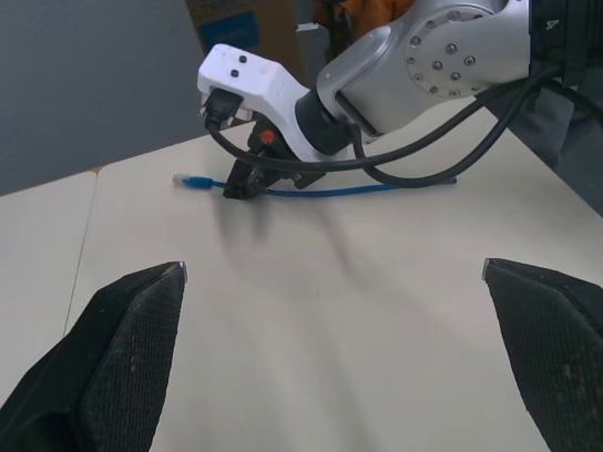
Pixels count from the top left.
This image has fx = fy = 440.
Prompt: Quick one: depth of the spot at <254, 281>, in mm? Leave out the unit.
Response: 319

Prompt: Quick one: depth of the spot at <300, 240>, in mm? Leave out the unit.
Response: 336

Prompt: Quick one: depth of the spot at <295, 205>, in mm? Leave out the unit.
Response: 365

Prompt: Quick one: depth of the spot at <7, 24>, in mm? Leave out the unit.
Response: 552

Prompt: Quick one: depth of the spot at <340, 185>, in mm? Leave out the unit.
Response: 372

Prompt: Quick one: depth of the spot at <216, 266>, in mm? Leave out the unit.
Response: 338

